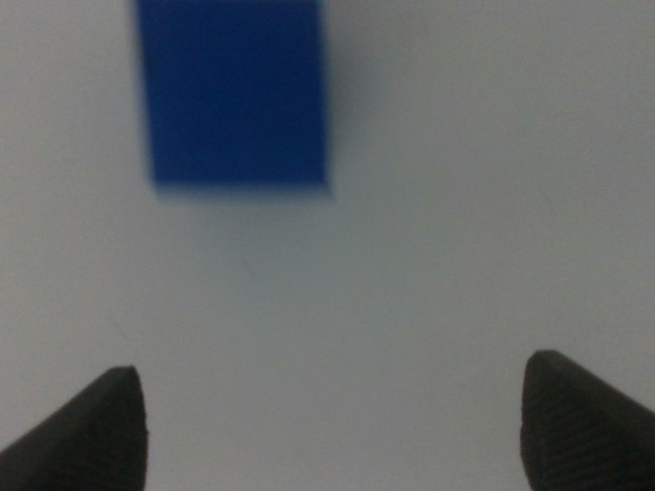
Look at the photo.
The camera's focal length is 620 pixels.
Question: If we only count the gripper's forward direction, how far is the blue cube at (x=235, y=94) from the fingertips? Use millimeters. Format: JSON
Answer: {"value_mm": 71}

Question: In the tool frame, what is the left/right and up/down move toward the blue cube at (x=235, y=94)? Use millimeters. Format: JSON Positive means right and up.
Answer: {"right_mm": -26, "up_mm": 51}

